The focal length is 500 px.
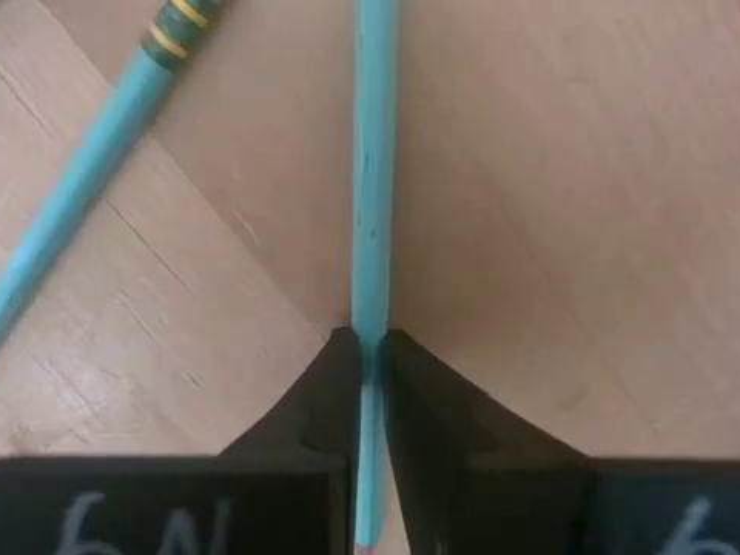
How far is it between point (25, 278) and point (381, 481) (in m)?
0.097

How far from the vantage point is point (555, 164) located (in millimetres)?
93

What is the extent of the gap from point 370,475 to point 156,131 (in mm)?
91

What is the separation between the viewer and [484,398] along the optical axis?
7.5 cm

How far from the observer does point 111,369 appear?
0.383 ft

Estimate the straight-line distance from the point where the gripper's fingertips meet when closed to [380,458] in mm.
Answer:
28

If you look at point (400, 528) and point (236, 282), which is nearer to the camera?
point (236, 282)

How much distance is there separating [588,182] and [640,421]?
5.5 cm

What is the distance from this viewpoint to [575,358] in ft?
0.354

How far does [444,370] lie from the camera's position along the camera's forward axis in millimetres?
84

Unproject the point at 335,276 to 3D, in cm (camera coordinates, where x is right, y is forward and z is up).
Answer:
(-0.7, 10.4, 0.0)

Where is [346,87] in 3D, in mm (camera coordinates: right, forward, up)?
(-4, 90, 34)

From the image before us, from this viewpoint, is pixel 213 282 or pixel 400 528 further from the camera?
pixel 400 528

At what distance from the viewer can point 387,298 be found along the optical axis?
0.347 feet

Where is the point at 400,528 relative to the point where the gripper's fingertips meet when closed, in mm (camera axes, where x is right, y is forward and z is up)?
(7, 21, -47)

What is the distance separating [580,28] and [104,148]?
89mm

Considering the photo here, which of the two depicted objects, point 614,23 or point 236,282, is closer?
point 614,23

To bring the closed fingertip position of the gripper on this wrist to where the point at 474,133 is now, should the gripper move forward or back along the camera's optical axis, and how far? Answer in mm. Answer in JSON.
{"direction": "back", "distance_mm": 18}

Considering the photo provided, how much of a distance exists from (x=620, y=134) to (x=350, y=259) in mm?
54

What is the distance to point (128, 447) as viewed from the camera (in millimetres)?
126

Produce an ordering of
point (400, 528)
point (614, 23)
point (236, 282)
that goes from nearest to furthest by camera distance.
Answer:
point (614, 23), point (236, 282), point (400, 528)

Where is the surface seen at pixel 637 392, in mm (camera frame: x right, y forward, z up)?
(56, 110, -24)

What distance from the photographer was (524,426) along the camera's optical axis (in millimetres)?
67

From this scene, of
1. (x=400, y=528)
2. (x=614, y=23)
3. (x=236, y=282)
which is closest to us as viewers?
(x=614, y=23)

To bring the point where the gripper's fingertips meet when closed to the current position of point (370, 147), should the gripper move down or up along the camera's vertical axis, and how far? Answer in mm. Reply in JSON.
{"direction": "up", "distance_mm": 42}

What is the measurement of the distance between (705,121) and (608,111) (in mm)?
16

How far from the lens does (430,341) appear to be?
10.9 cm
